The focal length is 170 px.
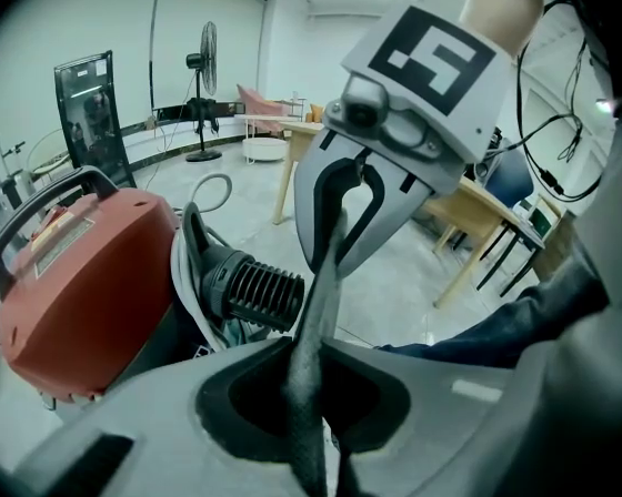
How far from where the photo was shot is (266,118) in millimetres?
1191

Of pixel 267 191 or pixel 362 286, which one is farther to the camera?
pixel 267 191

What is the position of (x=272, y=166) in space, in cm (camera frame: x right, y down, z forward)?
(-36.3, -80.0, 151.4)

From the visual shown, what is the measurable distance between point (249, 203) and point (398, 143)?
0.994 m

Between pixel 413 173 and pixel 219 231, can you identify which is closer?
pixel 413 173

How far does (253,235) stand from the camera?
30.01 inches

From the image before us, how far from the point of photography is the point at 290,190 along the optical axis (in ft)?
3.870

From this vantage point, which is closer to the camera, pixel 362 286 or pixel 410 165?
pixel 410 165

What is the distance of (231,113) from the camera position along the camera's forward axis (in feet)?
7.115

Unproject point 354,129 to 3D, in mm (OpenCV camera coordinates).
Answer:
(31, -82, 101)

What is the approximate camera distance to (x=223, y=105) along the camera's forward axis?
77.44 inches

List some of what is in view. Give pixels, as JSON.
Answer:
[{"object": "standing fan", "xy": [209, 43]}, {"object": "dark-framed panel", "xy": [86, 120]}]

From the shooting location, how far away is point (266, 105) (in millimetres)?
1849

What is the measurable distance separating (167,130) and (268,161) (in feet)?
4.462

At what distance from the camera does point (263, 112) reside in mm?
1916

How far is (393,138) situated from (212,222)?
88.6cm

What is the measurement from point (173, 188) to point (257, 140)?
3.320 ft

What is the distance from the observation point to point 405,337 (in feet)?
1.661
